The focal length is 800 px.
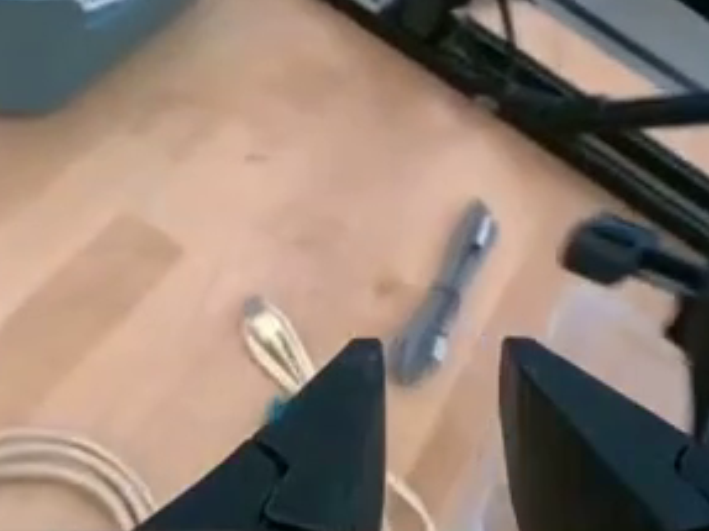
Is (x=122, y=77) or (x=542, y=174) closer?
(x=122, y=77)

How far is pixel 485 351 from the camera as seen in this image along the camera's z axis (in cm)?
53.9

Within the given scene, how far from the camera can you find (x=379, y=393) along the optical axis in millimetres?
89

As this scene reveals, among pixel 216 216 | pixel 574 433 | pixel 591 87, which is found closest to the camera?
pixel 574 433

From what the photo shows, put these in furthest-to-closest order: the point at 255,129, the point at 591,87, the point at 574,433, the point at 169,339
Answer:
1. the point at 591,87
2. the point at 255,129
3. the point at 169,339
4. the point at 574,433

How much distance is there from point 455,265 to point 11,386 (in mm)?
291

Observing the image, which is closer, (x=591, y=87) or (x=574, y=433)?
(x=574, y=433)

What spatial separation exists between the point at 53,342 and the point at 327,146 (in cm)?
24.3

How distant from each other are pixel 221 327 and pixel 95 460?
4.26 inches

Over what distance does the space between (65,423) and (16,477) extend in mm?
36

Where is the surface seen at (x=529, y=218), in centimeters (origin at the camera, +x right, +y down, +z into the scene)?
(13.7, -3.7, 62.2)

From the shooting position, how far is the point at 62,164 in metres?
0.504

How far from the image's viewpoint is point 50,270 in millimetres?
464

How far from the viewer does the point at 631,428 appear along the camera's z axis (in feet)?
0.257

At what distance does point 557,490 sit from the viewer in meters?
0.083

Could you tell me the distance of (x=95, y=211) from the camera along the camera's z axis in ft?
1.623

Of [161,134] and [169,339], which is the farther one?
[161,134]

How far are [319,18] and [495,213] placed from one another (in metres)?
0.224

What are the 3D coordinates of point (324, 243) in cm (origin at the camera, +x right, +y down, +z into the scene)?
(-2.0, -1.5, 54.1)

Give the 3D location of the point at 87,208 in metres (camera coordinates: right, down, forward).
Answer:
(-0.164, -0.035, 0.493)

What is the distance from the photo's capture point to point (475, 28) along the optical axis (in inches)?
27.16

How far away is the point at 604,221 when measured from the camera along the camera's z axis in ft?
1.208

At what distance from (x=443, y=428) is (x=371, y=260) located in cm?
12.3
